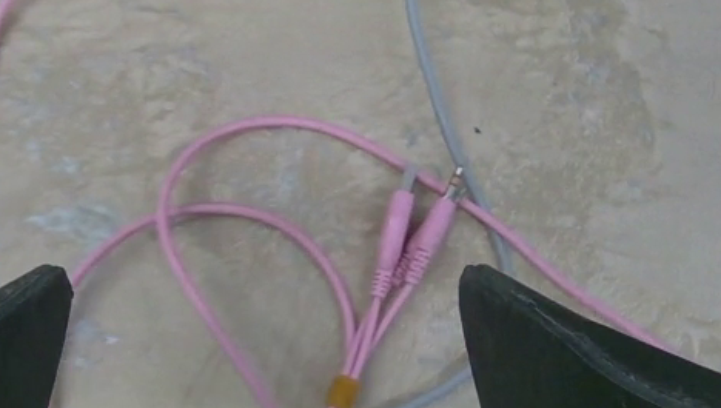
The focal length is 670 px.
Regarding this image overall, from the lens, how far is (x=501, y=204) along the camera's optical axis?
11.07 inches

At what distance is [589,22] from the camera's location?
319mm

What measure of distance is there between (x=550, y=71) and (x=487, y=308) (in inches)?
7.67

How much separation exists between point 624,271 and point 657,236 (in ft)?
0.076

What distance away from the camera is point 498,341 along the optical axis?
0.130 meters

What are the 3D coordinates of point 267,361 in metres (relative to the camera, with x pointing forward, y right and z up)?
(0.238, -0.034, -0.057)

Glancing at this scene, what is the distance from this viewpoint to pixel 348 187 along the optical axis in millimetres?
266

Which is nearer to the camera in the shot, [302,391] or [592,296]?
[302,391]

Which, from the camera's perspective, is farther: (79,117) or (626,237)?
(626,237)

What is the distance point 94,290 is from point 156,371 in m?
0.037

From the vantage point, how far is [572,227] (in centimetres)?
28.6

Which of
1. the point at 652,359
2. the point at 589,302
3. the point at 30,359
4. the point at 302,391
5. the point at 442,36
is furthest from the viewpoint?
the point at 442,36

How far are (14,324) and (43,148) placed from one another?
0.482ft

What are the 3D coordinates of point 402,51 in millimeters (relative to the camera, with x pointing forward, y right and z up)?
(290, 17, 65)

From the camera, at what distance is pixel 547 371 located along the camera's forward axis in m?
0.108

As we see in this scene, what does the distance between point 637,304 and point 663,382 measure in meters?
0.209

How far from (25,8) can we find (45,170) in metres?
0.070

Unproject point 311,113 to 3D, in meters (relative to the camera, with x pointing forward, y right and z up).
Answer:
(0.271, -0.020, 0.037)

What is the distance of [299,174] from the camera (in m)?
0.262

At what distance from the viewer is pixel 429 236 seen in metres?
0.252

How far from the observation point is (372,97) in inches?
11.03

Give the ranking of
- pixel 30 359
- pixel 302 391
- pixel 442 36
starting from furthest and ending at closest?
pixel 442 36 → pixel 302 391 → pixel 30 359
